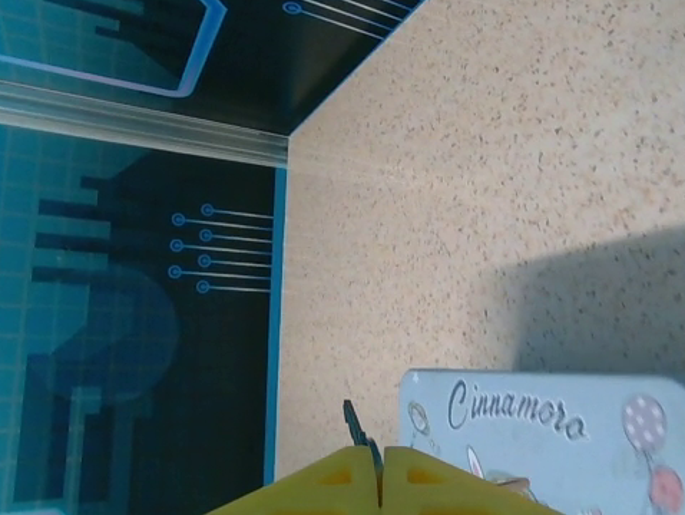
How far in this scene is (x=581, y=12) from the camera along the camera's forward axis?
0.307 metres

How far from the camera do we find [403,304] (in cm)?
45.7

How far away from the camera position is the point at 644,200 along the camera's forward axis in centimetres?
25.9

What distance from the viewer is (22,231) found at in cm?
71.3

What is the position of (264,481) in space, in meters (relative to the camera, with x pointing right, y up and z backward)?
(-0.108, -0.311, -0.778)

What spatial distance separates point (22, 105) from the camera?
2.336 ft

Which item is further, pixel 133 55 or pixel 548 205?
pixel 133 55

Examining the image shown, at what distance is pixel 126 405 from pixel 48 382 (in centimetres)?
9.7

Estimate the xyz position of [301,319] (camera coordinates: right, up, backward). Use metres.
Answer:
(-0.048, -0.074, -0.674)

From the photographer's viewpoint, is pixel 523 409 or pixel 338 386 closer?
pixel 523 409

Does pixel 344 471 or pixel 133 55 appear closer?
pixel 344 471

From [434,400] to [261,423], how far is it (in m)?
0.581

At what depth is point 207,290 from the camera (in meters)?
0.797

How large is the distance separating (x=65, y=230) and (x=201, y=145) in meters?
0.209

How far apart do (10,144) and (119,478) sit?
0.442m

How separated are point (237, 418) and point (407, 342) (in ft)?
1.401

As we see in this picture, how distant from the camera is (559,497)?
19.3 cm

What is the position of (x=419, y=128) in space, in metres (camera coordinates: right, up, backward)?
(0.063, 0.106, -0.461)

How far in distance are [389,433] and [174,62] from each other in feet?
1.531

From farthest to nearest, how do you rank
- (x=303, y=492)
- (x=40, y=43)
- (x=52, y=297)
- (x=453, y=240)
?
(x=52, y=297) > (x=40, y=43) > (x=453, y=240) > (x=303, y=492)

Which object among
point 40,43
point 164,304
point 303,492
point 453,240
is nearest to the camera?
point 303,492

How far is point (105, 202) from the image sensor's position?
0.756 m

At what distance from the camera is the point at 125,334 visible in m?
0.746
